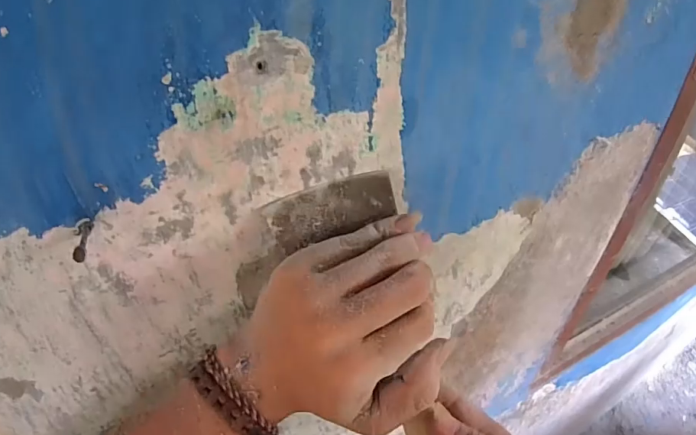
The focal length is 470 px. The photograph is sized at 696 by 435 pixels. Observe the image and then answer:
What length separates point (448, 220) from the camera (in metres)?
0.309

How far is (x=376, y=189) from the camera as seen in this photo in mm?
254

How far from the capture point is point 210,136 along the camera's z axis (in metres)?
0.200

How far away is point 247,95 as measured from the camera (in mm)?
197

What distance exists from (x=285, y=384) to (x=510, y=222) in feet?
0.713

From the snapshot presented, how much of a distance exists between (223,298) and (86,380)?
0.099 m

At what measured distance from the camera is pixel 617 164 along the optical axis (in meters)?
0.364

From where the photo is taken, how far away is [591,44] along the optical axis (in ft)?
0.865

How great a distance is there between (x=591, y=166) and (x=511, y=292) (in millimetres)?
141

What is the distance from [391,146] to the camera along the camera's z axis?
0.822 feet

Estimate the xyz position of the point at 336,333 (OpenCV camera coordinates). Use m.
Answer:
(-0.005, 0.046, 0.187)

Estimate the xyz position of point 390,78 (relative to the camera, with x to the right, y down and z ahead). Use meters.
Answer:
(0.019, -0.068, 0.224)

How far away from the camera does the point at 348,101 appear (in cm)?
22.2

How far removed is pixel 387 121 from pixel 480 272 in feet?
0.594

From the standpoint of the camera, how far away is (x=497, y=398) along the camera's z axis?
1.982 ft

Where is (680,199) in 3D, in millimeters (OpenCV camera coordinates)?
(2168, -198, 2566)
